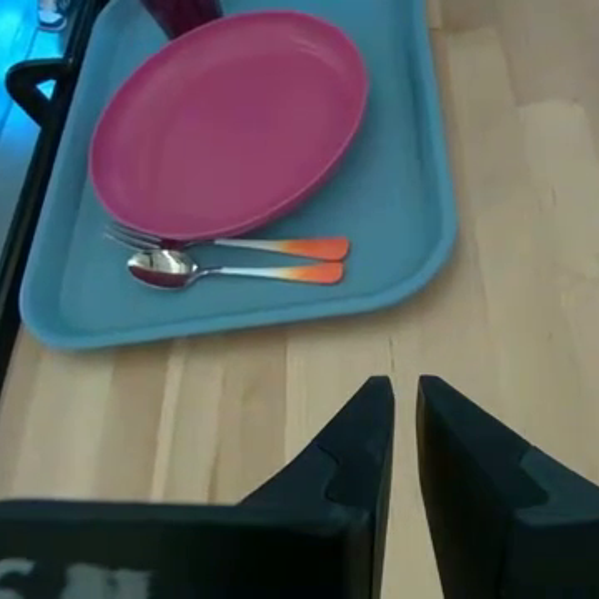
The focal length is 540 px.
**Question:** If a divider were set up midway between the spoon near (165, 270) and the fork near (311, 248), which compartment would the spoon near (165, 270) end up in, from the camera's view: left or right?
**Answer:** Left.

**Question:** After releasing the fork near (311, 248), which way in the camera image should the wrist move to get to the spoon near (165, 270), right or left?
**Answer:** Left.

